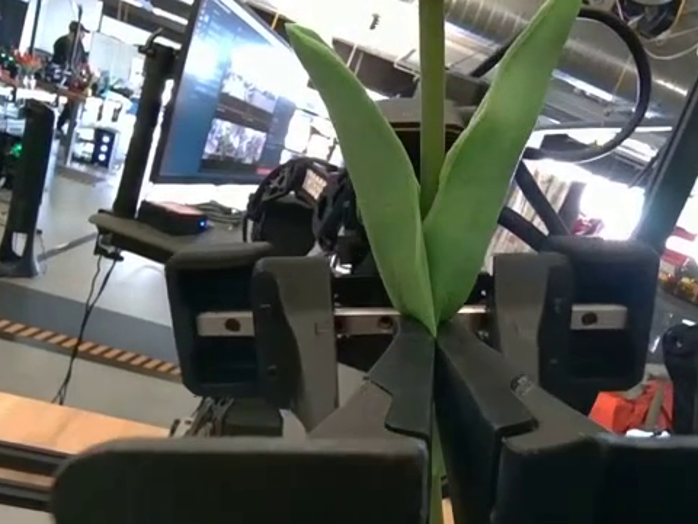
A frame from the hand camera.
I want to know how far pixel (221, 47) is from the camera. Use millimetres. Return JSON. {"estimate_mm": 1051}
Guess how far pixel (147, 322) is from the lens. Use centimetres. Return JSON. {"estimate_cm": 275.0}
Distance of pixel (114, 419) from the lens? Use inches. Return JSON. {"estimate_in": 26.7}
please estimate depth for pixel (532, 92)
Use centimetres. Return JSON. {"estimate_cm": 9.6}
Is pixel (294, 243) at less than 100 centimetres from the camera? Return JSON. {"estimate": true}
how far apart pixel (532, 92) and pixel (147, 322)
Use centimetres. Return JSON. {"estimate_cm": 292.6}
